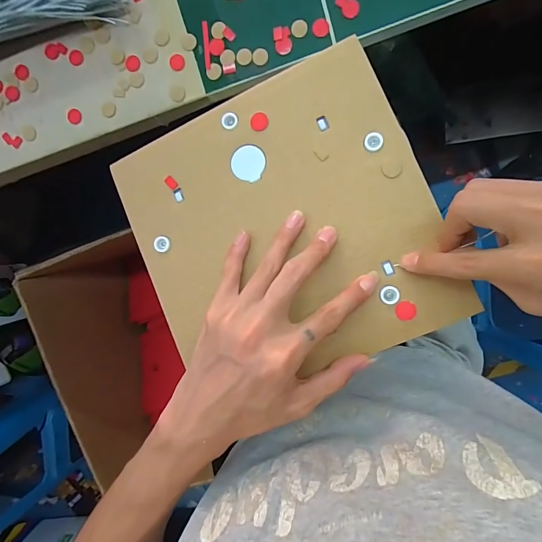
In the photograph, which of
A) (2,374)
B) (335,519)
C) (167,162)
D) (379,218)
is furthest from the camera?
(2,374)

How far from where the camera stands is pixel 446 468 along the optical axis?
0.647ft

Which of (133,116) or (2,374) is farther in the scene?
(2,374)

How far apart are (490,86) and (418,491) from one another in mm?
936

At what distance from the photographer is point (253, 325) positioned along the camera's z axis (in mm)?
204

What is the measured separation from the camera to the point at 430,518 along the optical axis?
164mm

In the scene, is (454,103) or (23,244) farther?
(23,244)

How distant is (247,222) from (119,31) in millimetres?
221

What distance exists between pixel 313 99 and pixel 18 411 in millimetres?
1236

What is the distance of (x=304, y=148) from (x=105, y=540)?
1.108 feet

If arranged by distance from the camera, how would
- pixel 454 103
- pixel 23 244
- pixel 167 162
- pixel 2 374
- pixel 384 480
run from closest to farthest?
pixel 384 480 → pixel 167 162 → pixel 2 374 → pixel 454 103 → pixel 23 244

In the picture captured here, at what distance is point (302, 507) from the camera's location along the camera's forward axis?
20.2 cm

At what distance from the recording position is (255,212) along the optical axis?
25.7 cm

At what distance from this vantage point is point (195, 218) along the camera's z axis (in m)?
0.266

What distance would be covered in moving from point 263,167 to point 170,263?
0.341 ft

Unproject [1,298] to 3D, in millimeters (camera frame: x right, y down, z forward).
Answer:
(-610, 62, 763)

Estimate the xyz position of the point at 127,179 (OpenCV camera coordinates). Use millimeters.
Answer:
(-115, -74, 271)

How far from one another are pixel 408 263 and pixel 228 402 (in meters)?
0.151

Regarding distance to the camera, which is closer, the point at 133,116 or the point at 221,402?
the point at 221,402

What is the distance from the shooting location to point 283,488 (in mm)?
211

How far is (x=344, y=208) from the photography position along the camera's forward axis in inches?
9.74

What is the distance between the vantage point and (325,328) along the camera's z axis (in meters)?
0.218

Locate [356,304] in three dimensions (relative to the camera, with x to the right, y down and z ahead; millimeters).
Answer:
(58, 23, 230)
